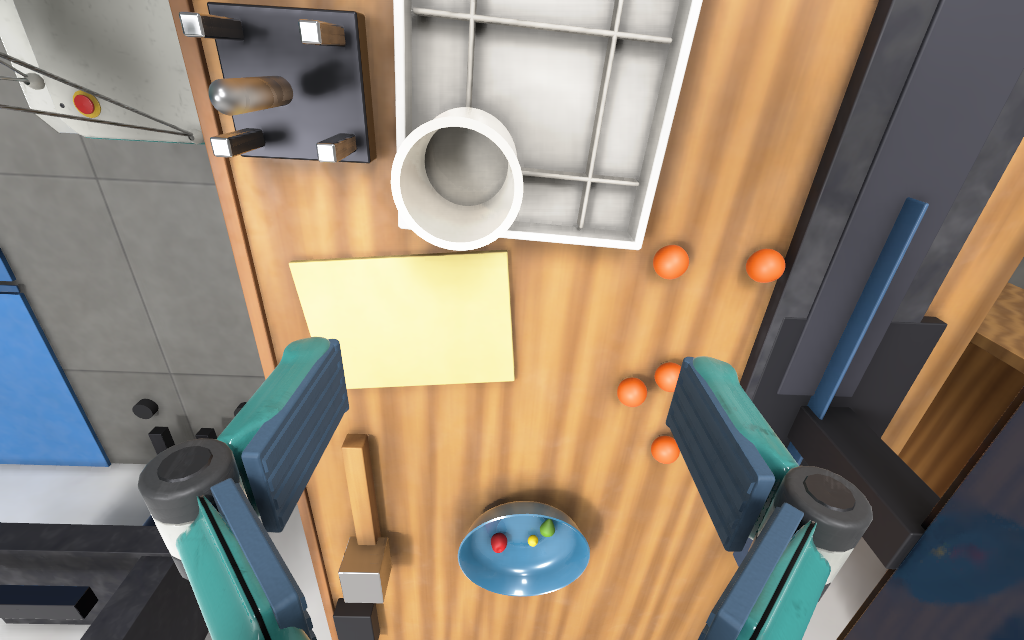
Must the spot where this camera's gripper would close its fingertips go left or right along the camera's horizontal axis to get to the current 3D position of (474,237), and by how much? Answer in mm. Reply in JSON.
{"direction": "left", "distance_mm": 27}

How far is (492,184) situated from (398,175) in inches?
4.16

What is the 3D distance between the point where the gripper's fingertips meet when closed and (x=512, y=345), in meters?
0.376

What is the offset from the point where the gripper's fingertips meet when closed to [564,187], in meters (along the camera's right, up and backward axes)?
(0.049, 0.141, -0.292)

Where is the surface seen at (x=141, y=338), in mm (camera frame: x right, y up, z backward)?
(-1108, -55, -1379)

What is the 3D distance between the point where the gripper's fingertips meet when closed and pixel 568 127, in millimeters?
329

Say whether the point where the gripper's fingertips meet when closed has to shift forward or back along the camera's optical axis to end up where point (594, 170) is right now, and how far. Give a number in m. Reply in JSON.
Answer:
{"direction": "forward", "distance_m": 0.285}

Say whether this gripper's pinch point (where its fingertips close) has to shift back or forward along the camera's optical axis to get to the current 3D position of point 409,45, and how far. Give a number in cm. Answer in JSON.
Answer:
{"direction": "forward", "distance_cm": 22.5}

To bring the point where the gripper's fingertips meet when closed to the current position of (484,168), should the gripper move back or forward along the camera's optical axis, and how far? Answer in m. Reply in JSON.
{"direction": "forward", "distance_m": 0.254}

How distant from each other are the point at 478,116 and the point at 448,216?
0.080 metres

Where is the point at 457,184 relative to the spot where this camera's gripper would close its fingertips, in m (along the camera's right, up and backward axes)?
(-0.046, 0.134, -0.260)

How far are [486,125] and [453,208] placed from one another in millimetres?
107

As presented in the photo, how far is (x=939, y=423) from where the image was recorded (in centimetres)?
136.6

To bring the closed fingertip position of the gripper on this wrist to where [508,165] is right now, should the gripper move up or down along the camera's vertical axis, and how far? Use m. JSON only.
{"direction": "up", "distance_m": 0.146}

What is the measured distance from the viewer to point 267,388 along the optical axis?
0.108 meters

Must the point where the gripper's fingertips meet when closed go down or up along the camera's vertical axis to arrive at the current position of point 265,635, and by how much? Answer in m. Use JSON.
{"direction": "down", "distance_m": 0.028}

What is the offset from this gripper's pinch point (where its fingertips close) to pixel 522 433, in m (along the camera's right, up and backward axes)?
(0.014, -0.126, -0.450)

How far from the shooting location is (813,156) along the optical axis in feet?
1.391

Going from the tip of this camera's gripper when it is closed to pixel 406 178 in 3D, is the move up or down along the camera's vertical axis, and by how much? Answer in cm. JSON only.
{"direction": "up", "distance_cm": 11.9}

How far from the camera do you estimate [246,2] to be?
36.2 cm
